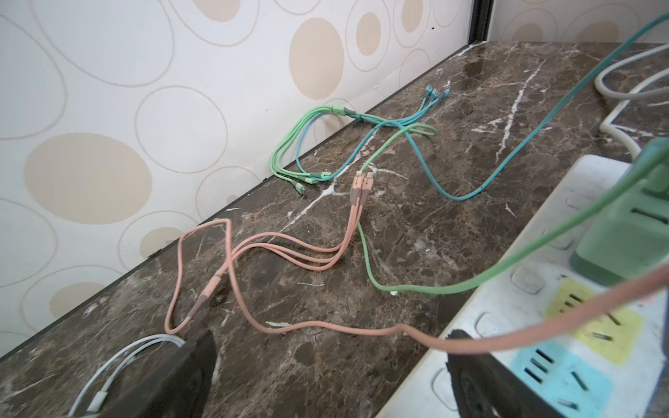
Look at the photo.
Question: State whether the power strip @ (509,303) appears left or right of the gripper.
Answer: right

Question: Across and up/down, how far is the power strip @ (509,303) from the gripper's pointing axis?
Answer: right: 11.3 centimeters, down: 2.7 centimeters

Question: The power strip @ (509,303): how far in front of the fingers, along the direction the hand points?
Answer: 4.3 centimeters

